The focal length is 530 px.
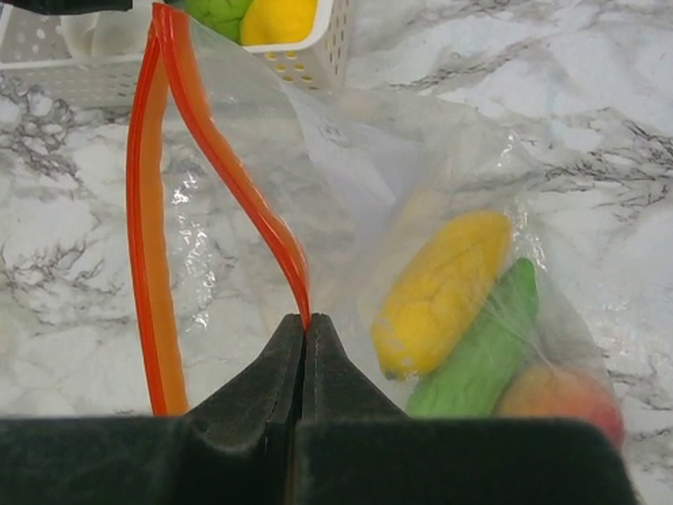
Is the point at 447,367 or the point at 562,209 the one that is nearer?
the point at 447,367

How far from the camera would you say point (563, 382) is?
0.279 m

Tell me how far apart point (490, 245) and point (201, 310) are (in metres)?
0.226

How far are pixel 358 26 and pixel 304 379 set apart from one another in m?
0.394

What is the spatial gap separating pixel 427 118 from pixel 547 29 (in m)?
0.108

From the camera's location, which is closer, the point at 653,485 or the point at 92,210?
the point at 653,485

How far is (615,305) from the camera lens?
1.076 feet

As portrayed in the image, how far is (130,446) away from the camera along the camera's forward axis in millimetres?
33

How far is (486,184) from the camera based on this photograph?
14.59 inches

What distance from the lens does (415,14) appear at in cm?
42.2

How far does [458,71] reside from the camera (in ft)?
1.307

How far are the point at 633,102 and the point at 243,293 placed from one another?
0.998 feet

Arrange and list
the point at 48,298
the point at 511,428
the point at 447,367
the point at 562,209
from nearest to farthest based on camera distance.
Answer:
the point at 511,428, the point at 447,367, the point at 562,209, the point at 48,298

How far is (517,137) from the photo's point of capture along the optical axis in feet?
1.222

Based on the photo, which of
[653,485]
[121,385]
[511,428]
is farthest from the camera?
[121,385]

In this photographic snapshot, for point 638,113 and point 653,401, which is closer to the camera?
point 653,401

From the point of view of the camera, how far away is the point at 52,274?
1.518ft

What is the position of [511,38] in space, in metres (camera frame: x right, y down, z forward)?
(0.129, -0.158, 0.393)

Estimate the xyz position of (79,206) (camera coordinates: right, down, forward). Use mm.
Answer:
(-231, -41, 472)

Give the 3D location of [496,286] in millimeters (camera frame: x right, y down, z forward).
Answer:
(89, 19, 298)

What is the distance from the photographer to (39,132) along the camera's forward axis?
511 mm

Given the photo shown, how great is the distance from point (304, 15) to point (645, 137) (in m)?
0.243

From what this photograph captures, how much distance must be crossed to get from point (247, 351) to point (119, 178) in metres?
0.202
